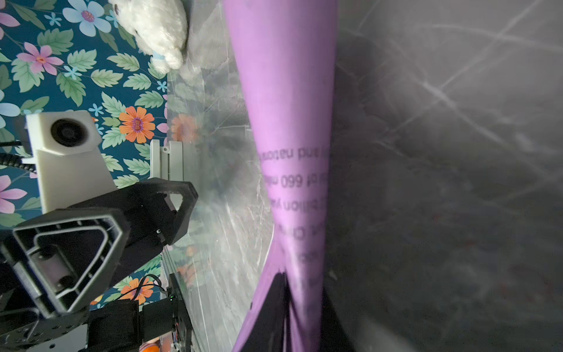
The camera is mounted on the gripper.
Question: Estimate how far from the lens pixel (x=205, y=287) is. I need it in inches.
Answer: 12 in

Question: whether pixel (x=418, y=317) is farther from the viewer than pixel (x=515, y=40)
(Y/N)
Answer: Y

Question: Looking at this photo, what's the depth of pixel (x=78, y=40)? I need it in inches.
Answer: 21 in

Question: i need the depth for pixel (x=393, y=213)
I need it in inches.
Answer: 4 in

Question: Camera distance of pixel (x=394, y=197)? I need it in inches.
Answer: 4 in

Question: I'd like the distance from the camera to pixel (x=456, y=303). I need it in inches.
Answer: 3 in

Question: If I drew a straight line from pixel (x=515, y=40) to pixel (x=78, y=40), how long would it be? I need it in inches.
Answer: 33 in

